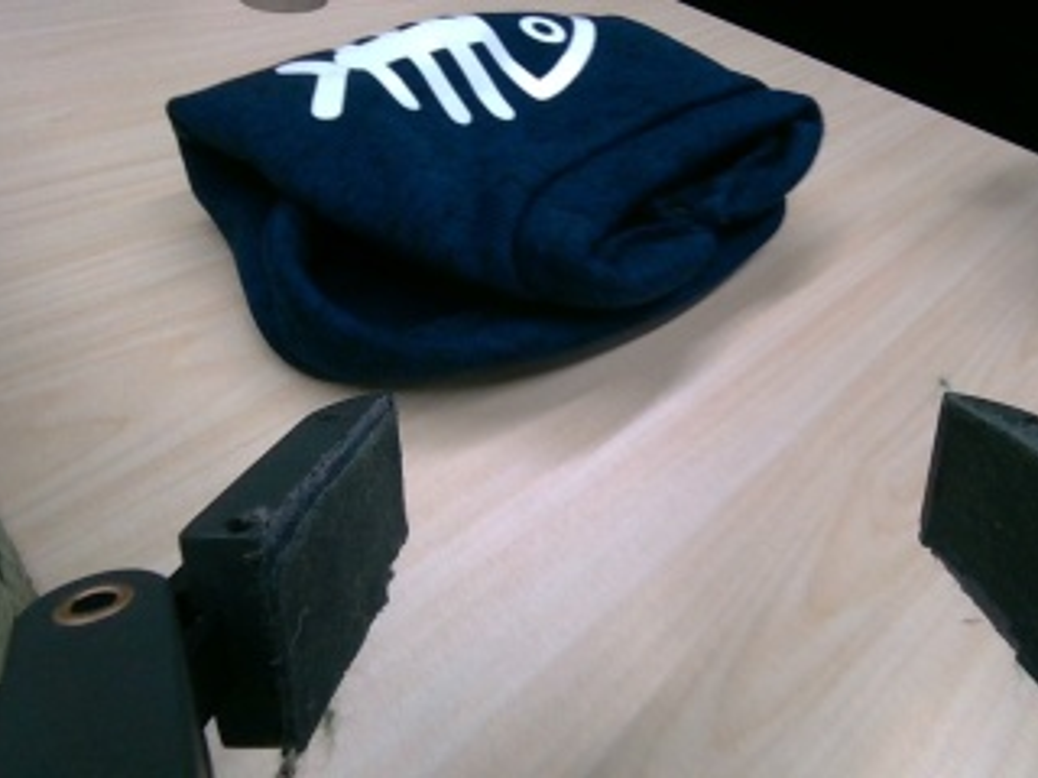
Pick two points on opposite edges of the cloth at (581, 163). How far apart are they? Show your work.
True span: about 21.7 cm
Edge pixels: (239, 265), (805, 97)
Span in pixels = sqrt((805 - 239)^2 + (265 - 97)^2) = 590 px
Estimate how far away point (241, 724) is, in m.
0.066
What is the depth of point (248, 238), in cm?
22.1
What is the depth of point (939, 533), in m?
0.090
